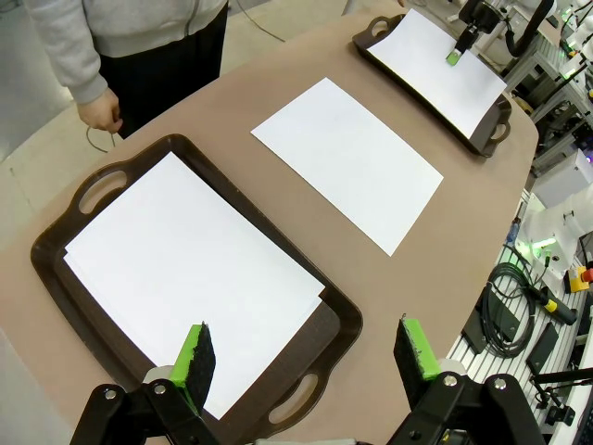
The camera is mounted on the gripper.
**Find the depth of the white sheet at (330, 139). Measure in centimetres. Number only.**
55.3

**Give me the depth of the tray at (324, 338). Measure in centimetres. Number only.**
43.0

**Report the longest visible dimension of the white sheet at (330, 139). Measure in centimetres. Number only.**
29.6

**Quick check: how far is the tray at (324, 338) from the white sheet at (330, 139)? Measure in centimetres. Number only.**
32.2

